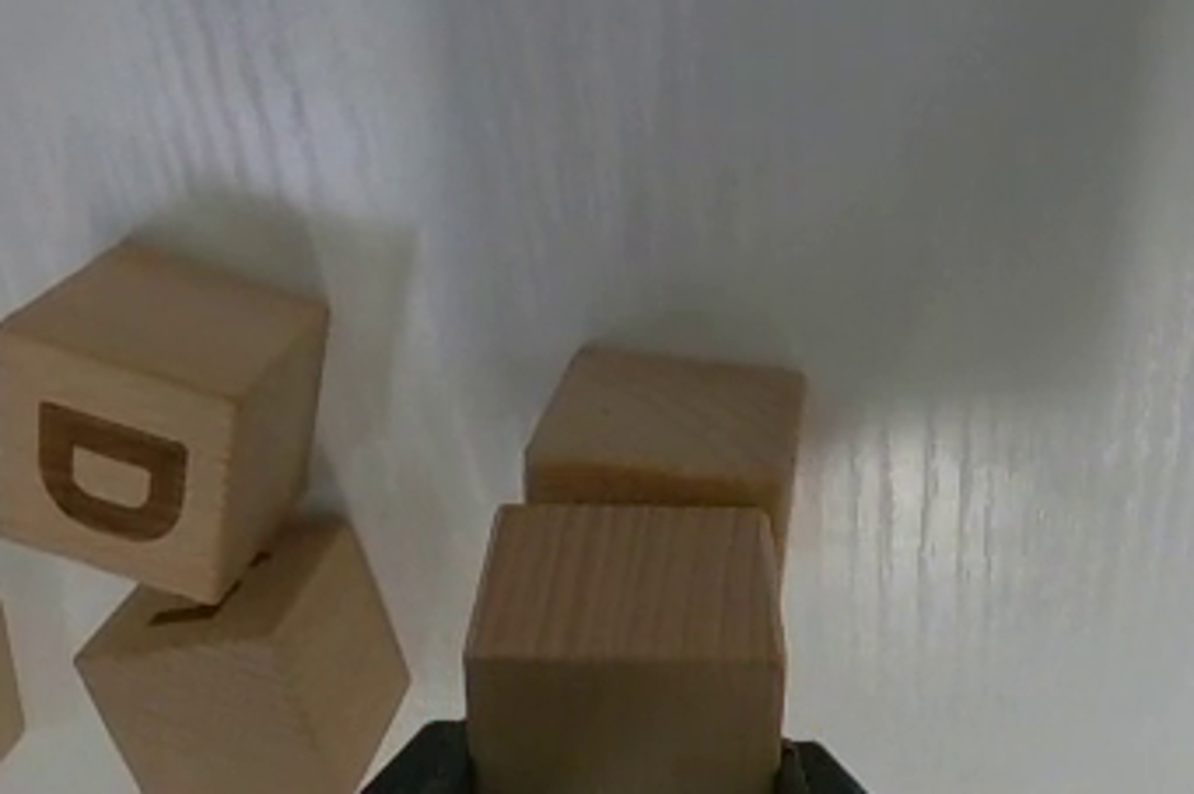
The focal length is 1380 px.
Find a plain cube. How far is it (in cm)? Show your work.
Location: (628, 652)
Endpoints: (467, 701), (782, 701)
Apparent size = 782 - 467 = 315 px
Real size: about 2.9 cm
Depth = focal length * real size / apparent size = 1380 * 2.9 / 315 = 12.7 cm
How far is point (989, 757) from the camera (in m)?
0.198
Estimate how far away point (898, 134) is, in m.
0.154
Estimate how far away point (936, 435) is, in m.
0.173
